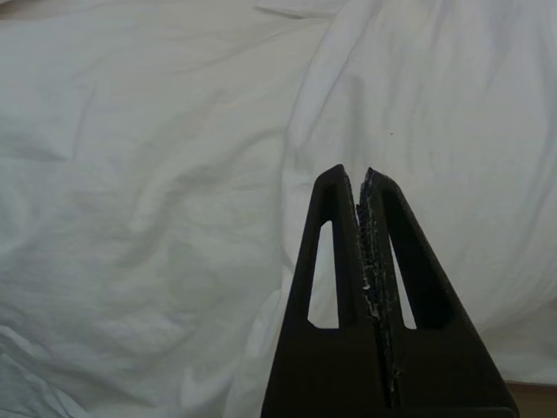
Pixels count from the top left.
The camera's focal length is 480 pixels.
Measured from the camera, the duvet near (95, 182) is 41.8 centimeters away.
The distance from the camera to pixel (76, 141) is 42.7 centimeters.
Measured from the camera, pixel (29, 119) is 43.8 centimeters away.
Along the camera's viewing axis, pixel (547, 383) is 47.4 centimeters out.
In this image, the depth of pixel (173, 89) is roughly 44.0 centimeters.
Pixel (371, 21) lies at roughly 41.8 centimeters from the camera.
